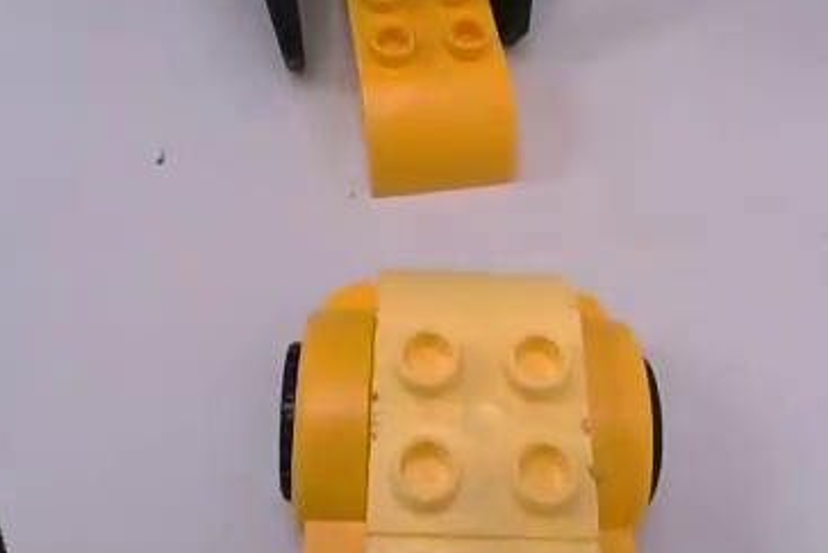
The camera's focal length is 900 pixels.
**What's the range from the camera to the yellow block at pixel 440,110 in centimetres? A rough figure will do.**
Close to 19 cm.

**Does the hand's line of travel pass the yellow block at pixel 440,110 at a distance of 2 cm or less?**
yes

